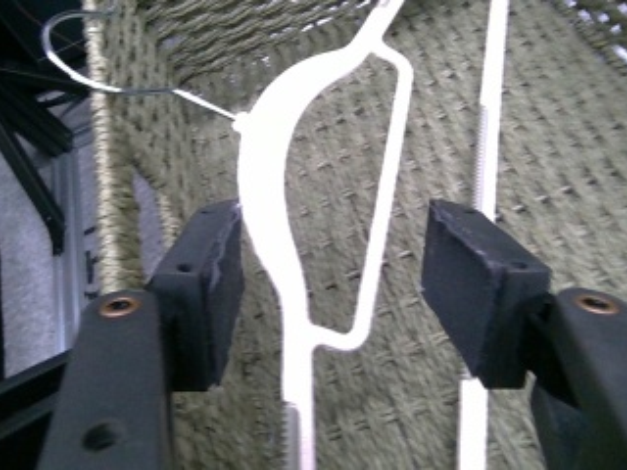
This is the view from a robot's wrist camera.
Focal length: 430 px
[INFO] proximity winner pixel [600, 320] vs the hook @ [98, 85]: pixel [600, 320]
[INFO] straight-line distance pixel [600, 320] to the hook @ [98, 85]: 173 millimeters
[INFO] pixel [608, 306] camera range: 72 millimeters
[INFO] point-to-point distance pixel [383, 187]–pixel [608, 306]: 175 millimeters
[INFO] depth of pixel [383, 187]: 243 millimeters
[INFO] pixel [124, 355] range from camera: 61 millimeters
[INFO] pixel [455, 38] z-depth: 278 millimeters
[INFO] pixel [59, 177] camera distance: 1187 millimeters
